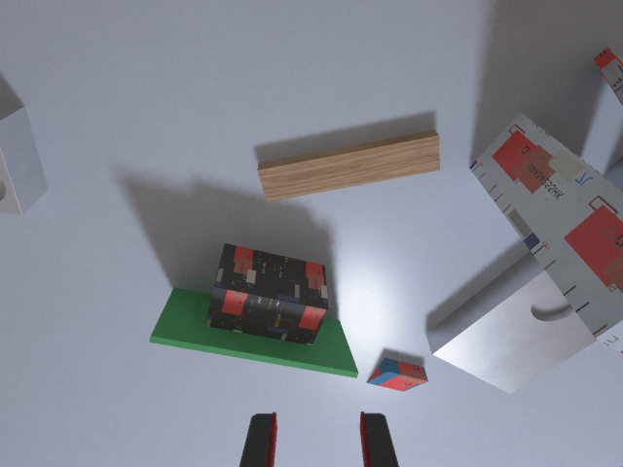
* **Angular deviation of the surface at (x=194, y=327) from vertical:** 19 degrees
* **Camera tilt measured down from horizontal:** 55 degrees
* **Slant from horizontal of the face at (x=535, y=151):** 90 degrees
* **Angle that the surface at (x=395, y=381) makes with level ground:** 21 degrees
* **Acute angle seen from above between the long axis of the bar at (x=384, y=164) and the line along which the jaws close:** 10 degrees
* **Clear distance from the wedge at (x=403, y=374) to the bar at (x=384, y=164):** 23.4 centimeters
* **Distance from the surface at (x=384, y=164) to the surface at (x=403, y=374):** 25.8 centimeters
